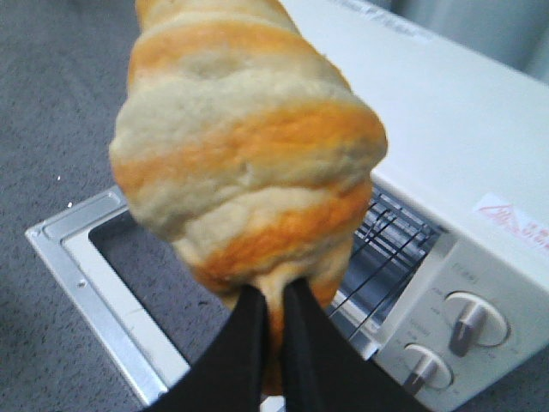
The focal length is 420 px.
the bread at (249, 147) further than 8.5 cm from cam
yes
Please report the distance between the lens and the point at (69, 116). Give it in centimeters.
The distance from the camera to the point at (69, 116) is 55.7 cm.
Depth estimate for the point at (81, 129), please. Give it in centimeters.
From the viewpoint of this photo, the point at (81, 129) is 54.3 cm away.
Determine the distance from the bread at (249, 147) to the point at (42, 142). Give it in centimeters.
The straight-line distance between the bread at (249, 147) and the point at (42, 142) is 49.9 cm.
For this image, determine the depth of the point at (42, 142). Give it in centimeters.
The photo places the point at (42, 142) at a depth of 51.7 cm.
